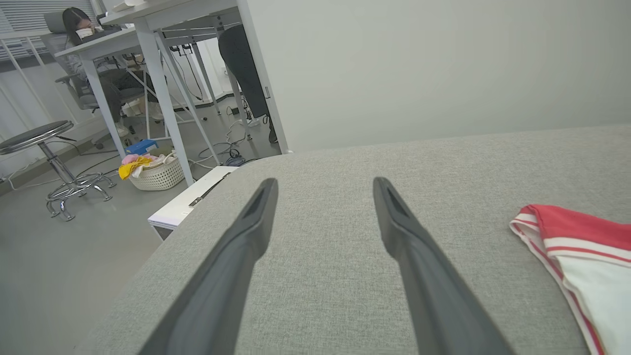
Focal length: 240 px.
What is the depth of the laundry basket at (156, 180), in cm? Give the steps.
True span ≈ 13.9 cm
Opposite edges: (153, 166), (159, 190)
Span in pixels = √((159 - 153)² + (190 - 166)²) = 25 px
Distance from the camera = focal length · true span / span in pixels = 240 · 13.9 / 25 = 133.4 cm
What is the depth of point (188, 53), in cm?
248.3
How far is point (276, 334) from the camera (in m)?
0.20
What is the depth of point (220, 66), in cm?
286.2
